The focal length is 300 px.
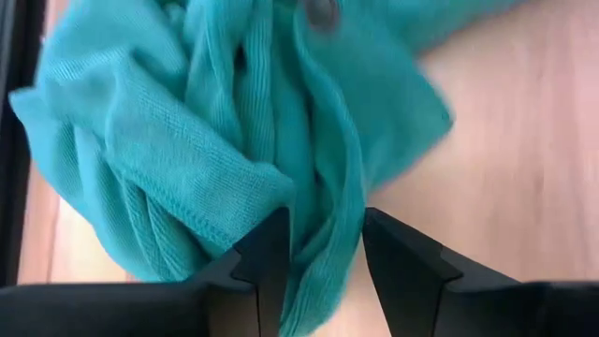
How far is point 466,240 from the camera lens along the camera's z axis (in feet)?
0.450

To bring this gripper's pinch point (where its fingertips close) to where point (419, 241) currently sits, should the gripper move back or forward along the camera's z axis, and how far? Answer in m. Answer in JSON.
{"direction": "back", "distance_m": 0.033}

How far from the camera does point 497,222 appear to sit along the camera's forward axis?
0.134 m

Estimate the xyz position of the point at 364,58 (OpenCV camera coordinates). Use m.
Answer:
(0.027, -0.049, 0.130)

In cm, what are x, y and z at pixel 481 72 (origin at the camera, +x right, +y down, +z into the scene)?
(8.5, -4.7, 14.3)

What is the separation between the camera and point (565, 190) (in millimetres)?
126

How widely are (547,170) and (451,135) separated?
4.1 centimetres

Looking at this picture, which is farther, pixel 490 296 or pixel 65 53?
pixel 65 53

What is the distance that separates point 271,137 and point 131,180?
54mm

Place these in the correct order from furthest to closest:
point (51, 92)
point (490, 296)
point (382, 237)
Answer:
point (51, 92), point (382, 237), point (490, 296)

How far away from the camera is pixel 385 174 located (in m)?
0.138

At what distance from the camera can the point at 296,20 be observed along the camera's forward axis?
0.121 m

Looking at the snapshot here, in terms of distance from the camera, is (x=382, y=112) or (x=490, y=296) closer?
(x=490, y=296)

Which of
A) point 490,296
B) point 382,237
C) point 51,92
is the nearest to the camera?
point 490,296

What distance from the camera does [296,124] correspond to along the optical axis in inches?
4.80

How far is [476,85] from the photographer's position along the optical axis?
0.143m

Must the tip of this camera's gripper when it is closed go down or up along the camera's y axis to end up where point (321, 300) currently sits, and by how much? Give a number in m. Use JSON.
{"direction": "down", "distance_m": 0.029}

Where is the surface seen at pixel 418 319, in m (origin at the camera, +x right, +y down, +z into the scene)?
(0.026, 0.034, 0.068)

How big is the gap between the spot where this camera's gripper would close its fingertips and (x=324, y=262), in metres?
0.014

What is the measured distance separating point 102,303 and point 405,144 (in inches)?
5.05

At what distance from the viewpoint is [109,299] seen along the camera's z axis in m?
0.034

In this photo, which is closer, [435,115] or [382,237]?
[382,237]

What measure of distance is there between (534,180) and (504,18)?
0.078 meters

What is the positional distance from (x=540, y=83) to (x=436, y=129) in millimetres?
49

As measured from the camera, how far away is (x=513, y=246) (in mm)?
131

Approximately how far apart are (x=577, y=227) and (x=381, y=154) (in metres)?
0.085

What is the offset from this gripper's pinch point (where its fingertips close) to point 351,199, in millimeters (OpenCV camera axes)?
(8, -9, 3)
